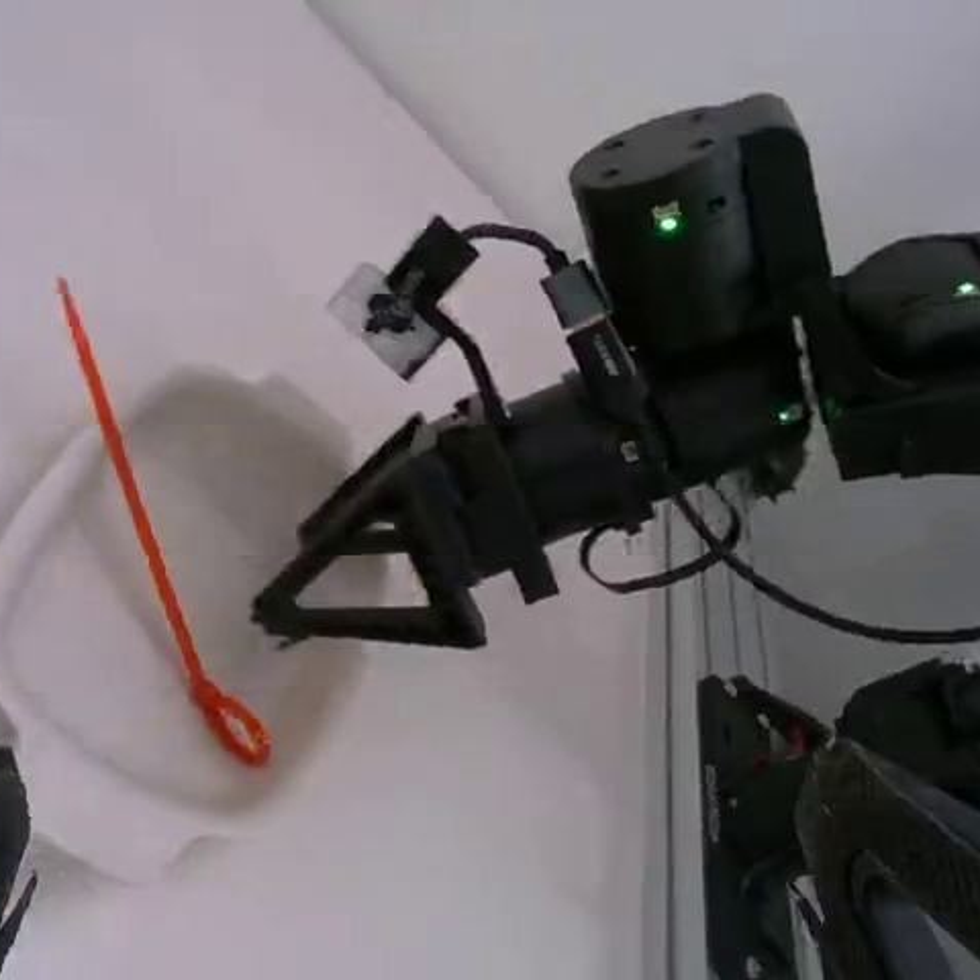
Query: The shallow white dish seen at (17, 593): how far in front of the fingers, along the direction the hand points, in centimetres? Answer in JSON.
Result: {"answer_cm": 17.1}
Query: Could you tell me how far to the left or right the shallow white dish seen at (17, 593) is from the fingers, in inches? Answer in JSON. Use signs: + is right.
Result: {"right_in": -5.6}
